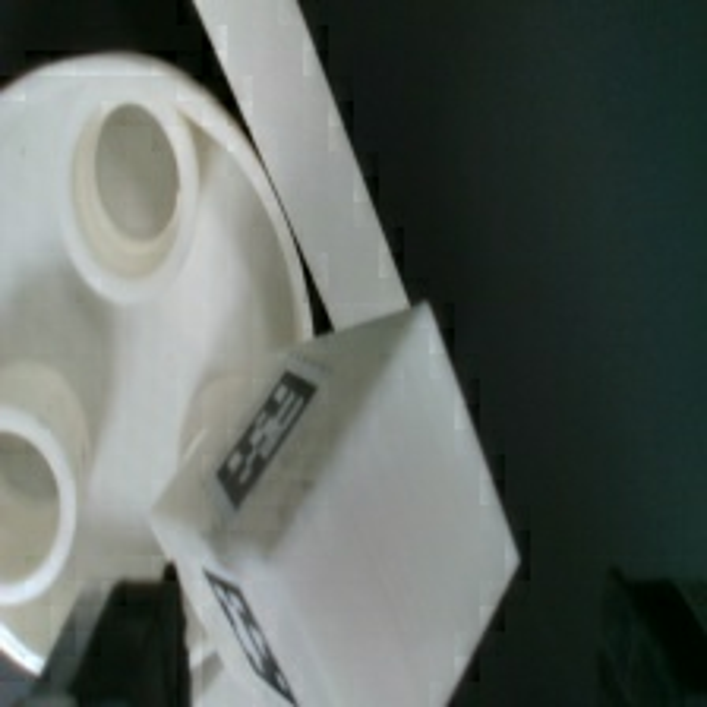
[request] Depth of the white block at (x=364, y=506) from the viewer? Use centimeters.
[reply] 7.7 centimeters
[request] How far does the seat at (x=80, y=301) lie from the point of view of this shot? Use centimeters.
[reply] 14.4 centimeters
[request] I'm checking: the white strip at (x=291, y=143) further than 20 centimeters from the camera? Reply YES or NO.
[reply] NO
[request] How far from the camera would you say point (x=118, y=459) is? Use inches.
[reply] 6.1 inches
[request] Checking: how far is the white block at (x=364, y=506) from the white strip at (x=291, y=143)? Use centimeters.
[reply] 6.9 centimeters
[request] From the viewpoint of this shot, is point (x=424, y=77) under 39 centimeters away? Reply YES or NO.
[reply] YES
